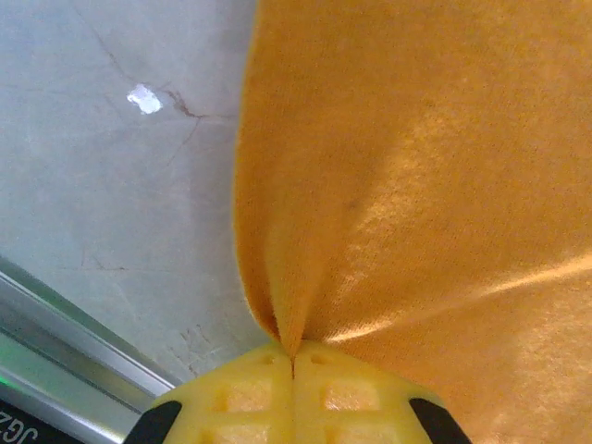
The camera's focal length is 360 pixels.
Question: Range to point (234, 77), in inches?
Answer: about 2.6 in

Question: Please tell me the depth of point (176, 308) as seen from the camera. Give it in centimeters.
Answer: about 8.9 cm

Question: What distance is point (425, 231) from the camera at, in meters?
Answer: about 0.077 m

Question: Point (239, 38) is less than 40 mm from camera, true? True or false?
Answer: false

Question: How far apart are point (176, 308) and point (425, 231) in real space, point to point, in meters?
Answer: about 0.061 m

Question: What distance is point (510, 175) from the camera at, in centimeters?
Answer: about 7.4 cm

